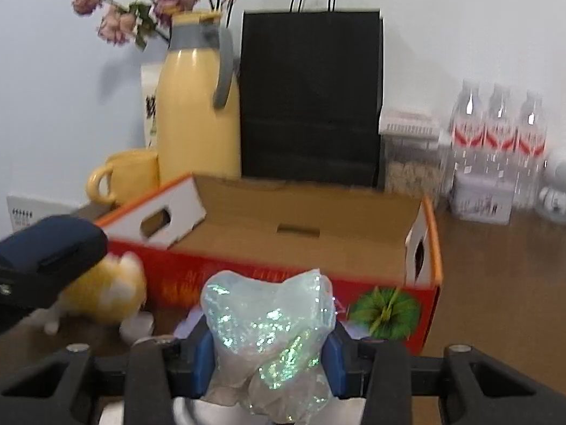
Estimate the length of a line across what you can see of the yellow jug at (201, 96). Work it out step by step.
Real size ~ 13.2 cm
Edges: (156, 98), (239, 95)
Size in the image = sqrt((239 - 156)**2 + (98 - 95)**2) = 83 px
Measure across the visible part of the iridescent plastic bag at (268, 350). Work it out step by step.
Real size ~ 4.6 cm
Edges: (267, 282), (269, 417)
Size in the image = sqrt((269 - 267)**2 + (417 - 282)**2) = 135 px
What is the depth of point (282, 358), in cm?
12.0
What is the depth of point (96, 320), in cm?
35.2
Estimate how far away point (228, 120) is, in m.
0.607
